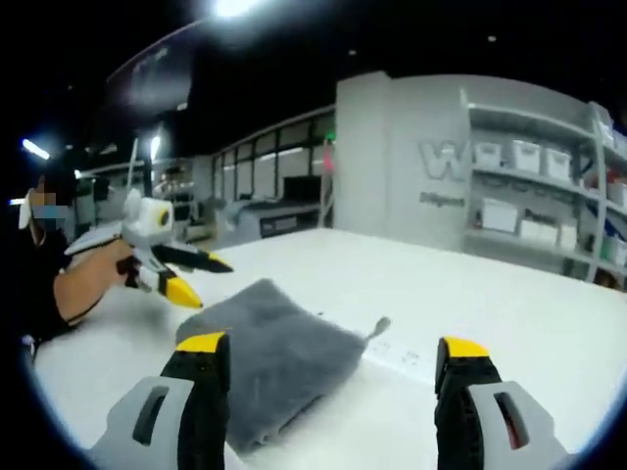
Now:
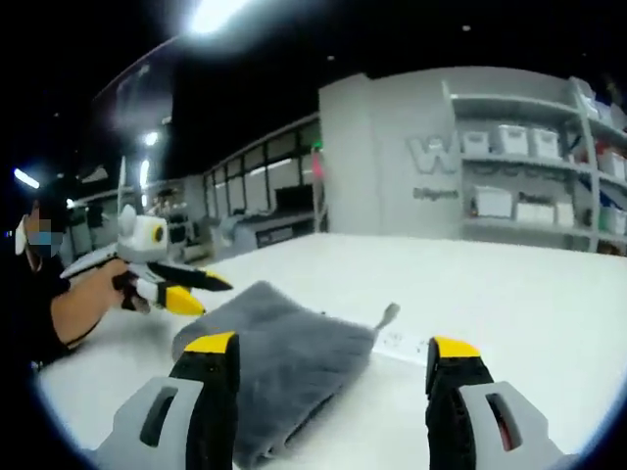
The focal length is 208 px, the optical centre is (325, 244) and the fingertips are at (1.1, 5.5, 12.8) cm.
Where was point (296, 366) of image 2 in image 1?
[292, 366]
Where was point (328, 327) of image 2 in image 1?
[324, 331]
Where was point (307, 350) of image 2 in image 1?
[303, 351]
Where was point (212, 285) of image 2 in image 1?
[214, 267]
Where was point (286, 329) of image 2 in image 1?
[286, 329]
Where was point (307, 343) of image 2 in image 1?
[304, 345]
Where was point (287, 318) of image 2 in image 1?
[288, 319]
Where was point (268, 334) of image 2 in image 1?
[269, 333]
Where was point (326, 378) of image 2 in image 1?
[319, 379]
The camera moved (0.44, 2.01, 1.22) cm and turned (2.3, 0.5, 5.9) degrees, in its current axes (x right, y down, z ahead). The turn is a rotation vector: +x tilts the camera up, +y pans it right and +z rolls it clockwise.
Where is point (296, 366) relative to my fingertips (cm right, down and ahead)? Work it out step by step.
In image 1: (292, 366)
Lens distortion: too large to triangulate
Depth ≈ 14.4 cm
Right of the camera ≈ -2.4 cm
Down from the camera ≈ 9.7 cm
From the fingertips = (right, down, depth) − fingertips = (-2.4, 9.7, 14.4) − (1.1, 5.5, 12.8) = (-3.5, 4.2, 1.6) cm
Would the fingertips close on that exact spot? no
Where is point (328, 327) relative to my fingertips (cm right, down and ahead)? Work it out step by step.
In image 1: (324, 331)
Lens distortion: too large to triangulate
Depth ≈ 19.1 cm
Right of the camera ≈ 0.3 cm
Down from the camera ≈ 8.1 cm
From the fingertips = (right, down, depth) − fingertips = (0.3, 8.1, 19.1) − (1.1, 5.5, 12.8) = (-0.8, 2.6, 6.3) cm
Would the fingertips close on that exact spot? no
